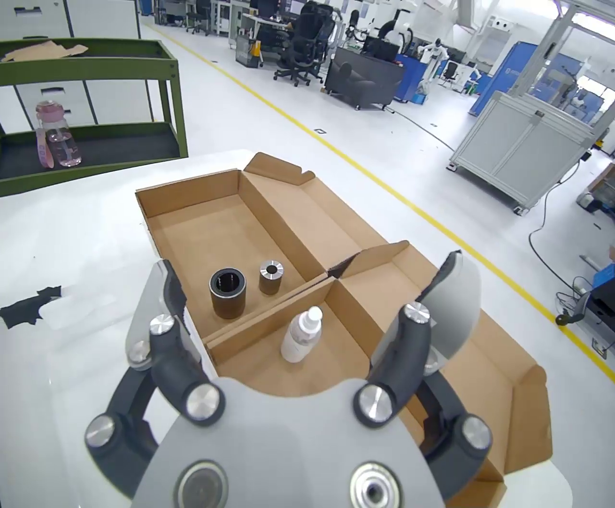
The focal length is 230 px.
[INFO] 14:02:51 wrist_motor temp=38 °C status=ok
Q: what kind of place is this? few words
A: a robotics lab or workshop
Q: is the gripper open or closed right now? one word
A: Open
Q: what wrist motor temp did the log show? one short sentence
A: The log shows the wrist motor at 38 °C.
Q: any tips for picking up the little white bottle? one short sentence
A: Grip it gently around the body so the plastic doesn't get squeezed.
Q: How far from the white bottle at (300, 335) is the smaller metal cylinder at (270, 278), in mm?
A: 123mm.
